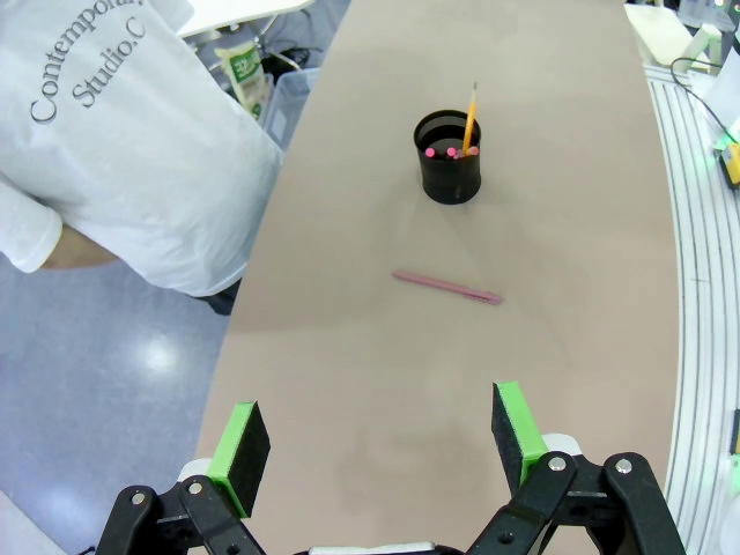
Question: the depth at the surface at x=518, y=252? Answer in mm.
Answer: About 516 millimetres.

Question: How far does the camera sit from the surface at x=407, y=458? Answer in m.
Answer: About 0.460 metres.

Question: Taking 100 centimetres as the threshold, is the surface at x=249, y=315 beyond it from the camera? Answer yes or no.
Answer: No.

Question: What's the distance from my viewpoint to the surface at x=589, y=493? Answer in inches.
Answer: About 3.3 inches.

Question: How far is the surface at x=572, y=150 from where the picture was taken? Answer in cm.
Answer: About 54.8 centimetres.

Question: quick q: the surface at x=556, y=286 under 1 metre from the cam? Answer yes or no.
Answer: Yes.

